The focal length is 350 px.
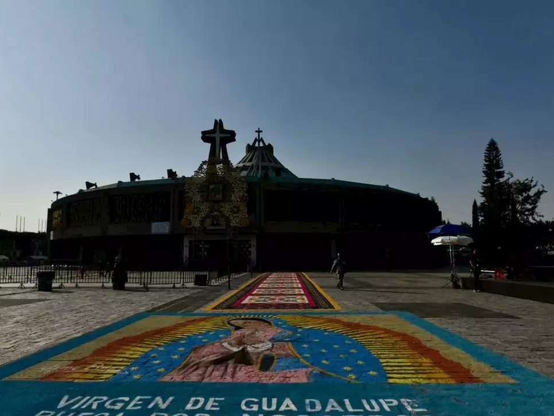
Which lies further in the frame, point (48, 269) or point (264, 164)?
point (264, 164)

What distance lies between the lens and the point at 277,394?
415cm

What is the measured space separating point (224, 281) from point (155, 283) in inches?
182

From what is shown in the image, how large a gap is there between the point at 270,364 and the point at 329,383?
1.06 meters

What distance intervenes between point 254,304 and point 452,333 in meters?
6.60

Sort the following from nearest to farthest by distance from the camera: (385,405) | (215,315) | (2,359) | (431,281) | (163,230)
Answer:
(385,405), (2,359), (215,315), (431,281), (163,230)

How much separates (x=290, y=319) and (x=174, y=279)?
19012 millimetres

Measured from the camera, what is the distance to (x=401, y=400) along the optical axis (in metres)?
4.03

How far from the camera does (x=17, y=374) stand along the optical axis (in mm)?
5023

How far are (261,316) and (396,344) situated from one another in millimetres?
3822

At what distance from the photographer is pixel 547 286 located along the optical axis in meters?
12.5

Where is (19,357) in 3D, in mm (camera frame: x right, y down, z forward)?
(-4387, 2551, 5911)

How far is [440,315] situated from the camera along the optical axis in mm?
9792

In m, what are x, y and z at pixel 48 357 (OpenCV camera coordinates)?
(-3.84, 2.51, 5.81)

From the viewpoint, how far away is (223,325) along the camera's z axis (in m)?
8.06

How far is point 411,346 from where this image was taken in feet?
20.9

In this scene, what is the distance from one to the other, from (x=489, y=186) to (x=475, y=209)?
14.1 m

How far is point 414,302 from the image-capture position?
12638 mm

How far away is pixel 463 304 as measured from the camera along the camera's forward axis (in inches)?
474

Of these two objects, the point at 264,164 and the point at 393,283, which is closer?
the point at 393,283

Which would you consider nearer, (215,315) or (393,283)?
(215,315)

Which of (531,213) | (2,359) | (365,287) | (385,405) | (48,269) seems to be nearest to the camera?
(385,405)

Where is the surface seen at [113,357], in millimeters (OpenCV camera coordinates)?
(-2708, 2482, 5760)
